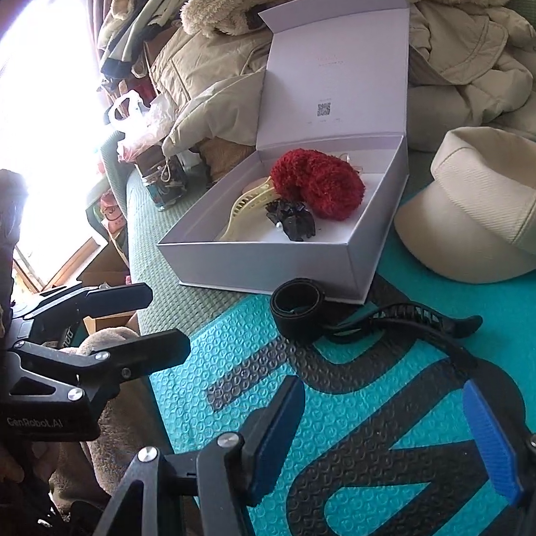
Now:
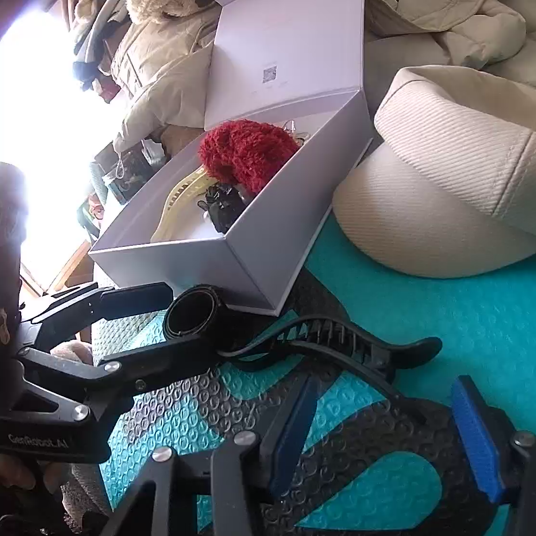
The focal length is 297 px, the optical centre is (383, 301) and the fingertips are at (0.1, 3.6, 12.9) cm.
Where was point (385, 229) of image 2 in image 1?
[438, 248]
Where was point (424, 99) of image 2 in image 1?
[471, 163]
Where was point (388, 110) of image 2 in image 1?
[445, 167]
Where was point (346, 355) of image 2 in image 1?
[426, 325]
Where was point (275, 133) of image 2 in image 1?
[345, 166]
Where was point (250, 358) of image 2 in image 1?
[346, 333]
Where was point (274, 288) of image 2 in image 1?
[362, 284]
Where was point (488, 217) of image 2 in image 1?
[508, 244]
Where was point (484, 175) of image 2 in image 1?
[509, 218]
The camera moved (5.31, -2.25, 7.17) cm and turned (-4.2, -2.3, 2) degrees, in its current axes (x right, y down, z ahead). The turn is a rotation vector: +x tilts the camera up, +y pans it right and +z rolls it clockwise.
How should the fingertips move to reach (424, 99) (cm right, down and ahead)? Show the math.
Same point in image 1: (471, 163)
Lens distortion: too large to triangulate
Depth by eye ≈ 12.0 cm
Right of the camera ≈ 2.0 cm
Down from the camera ≈ -9.9 cm
From the fingertips = (right, down, depth) - fingertips = (2.0, -9.9, 12.0) - (0.1, 3.6, 12.9) = (1.9, -13.5, -0.9) cm
If I closed now, would that point be between the fingertips? no
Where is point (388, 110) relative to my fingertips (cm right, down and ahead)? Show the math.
Same point in image 1: (445, 167)
Lens distortion: too large to triangulate
Depth by eye ≈ 13.9 cm
Right of the camera ≈ 0.3 cm
Down from the camera ≈ -10.5 cm
From the fingertips = (right, down, depth) - fingertips = (0.3, -10.5, 13.9) - (0.1, 3.6, 12.9) = (0.2, -14.1, 1.0) cm
If I closed now, would that point be between the fingertips? no
